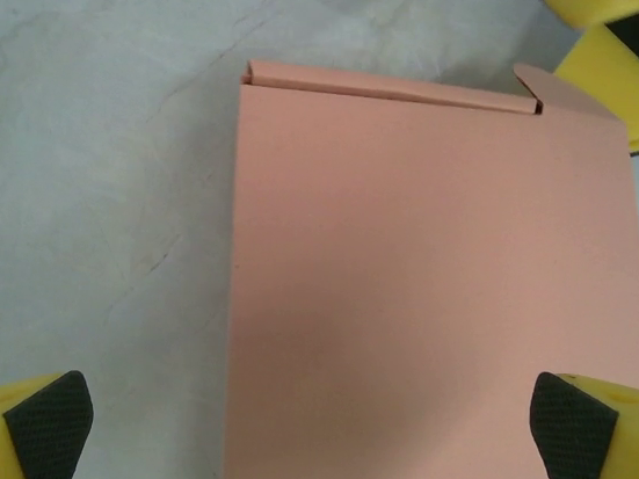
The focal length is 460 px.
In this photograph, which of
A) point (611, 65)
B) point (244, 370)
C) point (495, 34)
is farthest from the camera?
point (495, 34)

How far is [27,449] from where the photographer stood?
0.074 meters

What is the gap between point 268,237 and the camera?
12.5 cm

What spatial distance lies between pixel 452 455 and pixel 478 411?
14 mm

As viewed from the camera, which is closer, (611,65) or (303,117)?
(303,117)

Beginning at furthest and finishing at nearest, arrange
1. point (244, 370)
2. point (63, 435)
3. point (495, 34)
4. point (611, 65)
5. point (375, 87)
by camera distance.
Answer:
point (495, 34) > point (611, 65) > point (375, 87) > point (244, 370) > point (63, 435)

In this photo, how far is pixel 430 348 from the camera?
132 millimetres

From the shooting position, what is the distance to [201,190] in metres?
0.168

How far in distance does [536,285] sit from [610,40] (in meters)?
0.109

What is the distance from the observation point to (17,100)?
0.523ft

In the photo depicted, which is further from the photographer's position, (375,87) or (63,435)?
(375,87)

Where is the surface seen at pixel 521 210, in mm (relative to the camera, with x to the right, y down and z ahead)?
(64, -9, 146)

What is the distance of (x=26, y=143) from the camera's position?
0.517ft

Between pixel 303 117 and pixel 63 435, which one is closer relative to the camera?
pixel 63 435

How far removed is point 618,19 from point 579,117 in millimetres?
54

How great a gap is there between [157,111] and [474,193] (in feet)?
0.388

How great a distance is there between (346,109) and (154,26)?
94 mm

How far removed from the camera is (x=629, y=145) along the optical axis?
17.8cm

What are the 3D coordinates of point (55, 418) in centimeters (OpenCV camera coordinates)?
(-4.8, 3.2, 8.1)

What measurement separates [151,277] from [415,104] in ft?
0.351

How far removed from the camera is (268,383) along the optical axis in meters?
0.119

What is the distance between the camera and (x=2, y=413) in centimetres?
7.0

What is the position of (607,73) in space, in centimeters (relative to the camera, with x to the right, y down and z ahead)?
(11.1, -6.4, 17.6)
